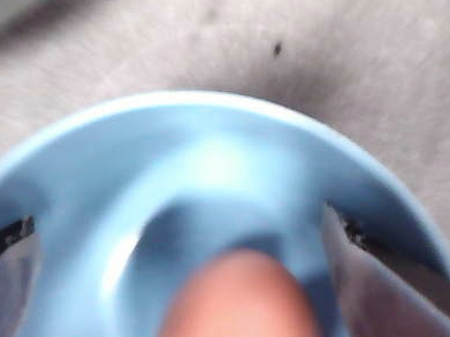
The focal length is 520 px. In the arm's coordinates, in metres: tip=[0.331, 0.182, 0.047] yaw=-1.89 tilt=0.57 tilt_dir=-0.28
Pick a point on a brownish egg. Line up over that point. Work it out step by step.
Brownish egg: pixel (241, 329)
Where the gripper would land: (185, 231)
Gap right in the image ~ 0.012 m
Gap up in the image ~ -0.021 m
Image right, in the arm's axes = (cos(yaw), sin(yaw)) = (cos(-1.89), sin(-1.89)) = (-0.314, -0.949)
Image up, in the arm's axes = (-sin(yaw), cos(yaw)) = (0.949, -0.314)
Move = gap right * image right + gap up * image up = 0.012 * (-0.314, -0.949) + (-0.021) * (0.949, -0.314) = (-0.024, -0.005) m
Goal = tip + move = (0.331, 0.182) + (-0.024, -0.005) = (0.307, 0.177) m
Length of the move = sqrt((-0.024)**2 + (-0.005)**2) = 0.025 m
Already lined up (within 0.02 m)? 0.025 >= 0.02, so no
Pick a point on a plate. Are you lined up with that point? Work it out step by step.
Plate: pixel (73, 201)
Where the gripper would land: (185, 231)
Gap right in the image ~ -0.030 m
Gap up in the image ~ 0.008 m
Image right, in the arm's axes = (cos(yaw), sin(yaw)) = (cos(-1.89), sin(-1.89)) = (-0.314, -0.949)
Image up, in the arm's axes = (-sin(yaw), cos(yaw)) = (0.949, -0.314)
Move = gap right * image right + gap up * image up = -0.030 * (-0.314, -0.949) + 0.008 * (0.949, -0.314) = (0.017, 0.026) m
Goal = tip + move = (0.331, 0.182) + (0.017, 0.026) = (0.348, 0.208) m
Length of the move = sqrt(0.017**2 + 0.026**2) = 0.031 m
Lined up (within 0.02 m)? 0.031 >= 0.02, so no
